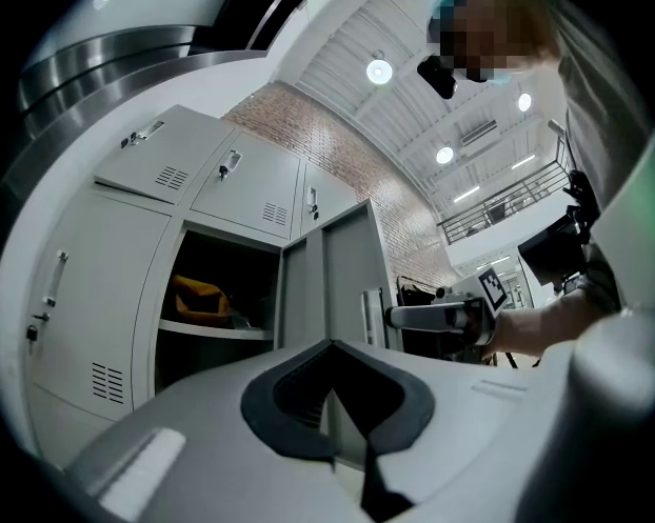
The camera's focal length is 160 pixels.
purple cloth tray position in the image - purple cloth tray not visible
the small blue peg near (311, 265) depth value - no small blue peg visible
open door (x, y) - (342, 269)
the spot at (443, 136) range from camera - 3189 millimetres
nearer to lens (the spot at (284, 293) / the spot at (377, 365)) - the spot at (377, 365)
